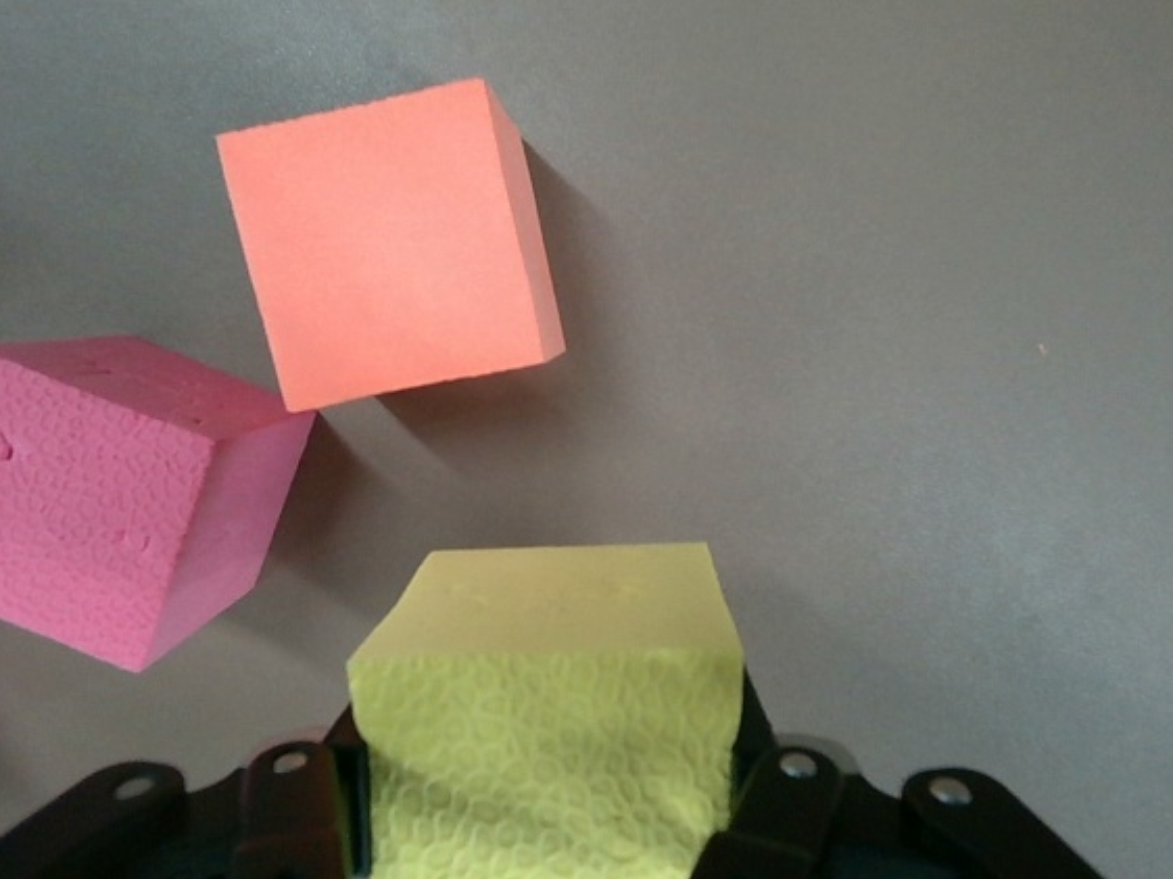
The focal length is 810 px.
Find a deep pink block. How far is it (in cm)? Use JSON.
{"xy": [107, 497], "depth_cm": 18.2}
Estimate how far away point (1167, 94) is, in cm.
22.3
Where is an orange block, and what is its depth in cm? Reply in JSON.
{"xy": [391, 247], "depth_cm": 17.5}
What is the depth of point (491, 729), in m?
0.12
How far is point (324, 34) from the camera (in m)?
0.23
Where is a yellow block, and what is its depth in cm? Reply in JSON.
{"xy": [543, 633], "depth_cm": 12.8}
